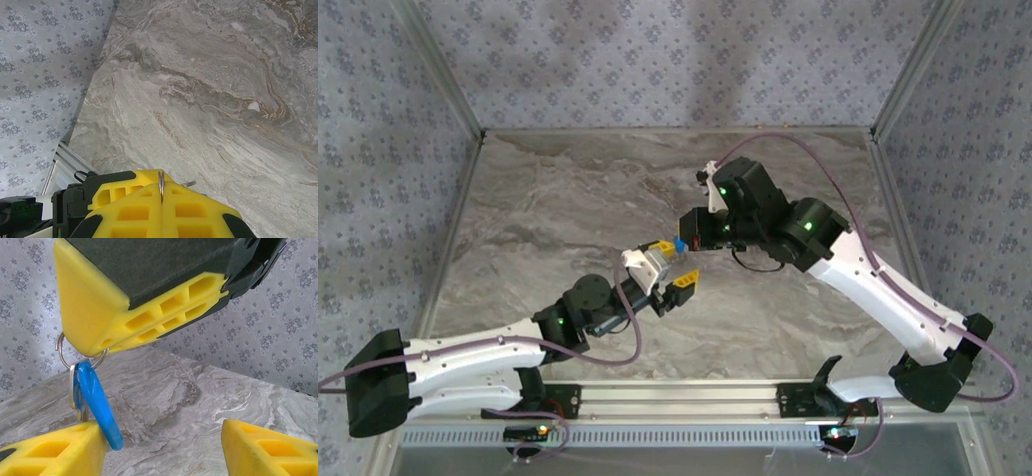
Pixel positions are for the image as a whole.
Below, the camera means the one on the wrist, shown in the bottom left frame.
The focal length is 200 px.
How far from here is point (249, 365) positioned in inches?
26.82

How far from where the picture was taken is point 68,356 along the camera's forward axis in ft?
2.252

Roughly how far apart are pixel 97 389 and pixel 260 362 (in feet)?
2.222

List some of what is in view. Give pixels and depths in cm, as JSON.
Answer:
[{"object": "bright blue oblong key", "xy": [96, 404], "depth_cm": 8.0}]

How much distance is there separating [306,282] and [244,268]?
58.2 cm

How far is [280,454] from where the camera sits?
0.071m

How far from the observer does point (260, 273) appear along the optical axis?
0.267ft

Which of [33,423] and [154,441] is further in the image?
[33,423]

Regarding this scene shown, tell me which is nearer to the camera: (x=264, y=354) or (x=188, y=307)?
(x=188, y=307)

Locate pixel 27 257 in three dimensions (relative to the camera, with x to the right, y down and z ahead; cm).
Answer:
(-36.0, -27.0, 51.9)

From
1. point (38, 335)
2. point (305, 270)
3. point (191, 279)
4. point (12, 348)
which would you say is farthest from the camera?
point (38, 335)

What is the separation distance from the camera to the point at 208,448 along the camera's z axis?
385mm

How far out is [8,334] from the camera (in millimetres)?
527

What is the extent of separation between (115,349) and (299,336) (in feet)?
2.083

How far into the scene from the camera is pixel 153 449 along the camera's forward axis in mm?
384

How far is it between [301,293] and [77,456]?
25.46 inches

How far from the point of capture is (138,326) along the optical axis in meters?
0.073

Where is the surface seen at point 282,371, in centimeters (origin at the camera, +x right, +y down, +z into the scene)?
(39.0, 4.6, 62.0)
